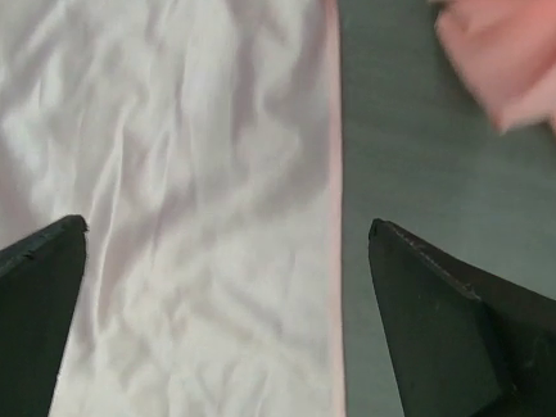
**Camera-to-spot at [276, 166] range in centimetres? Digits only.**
28

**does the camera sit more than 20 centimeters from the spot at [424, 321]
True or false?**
false

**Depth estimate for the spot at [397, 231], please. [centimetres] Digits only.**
13

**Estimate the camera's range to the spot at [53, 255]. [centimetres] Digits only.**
12

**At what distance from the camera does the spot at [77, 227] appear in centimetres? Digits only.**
14

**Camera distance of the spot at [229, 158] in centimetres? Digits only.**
28

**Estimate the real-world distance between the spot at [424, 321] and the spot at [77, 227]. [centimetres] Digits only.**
9

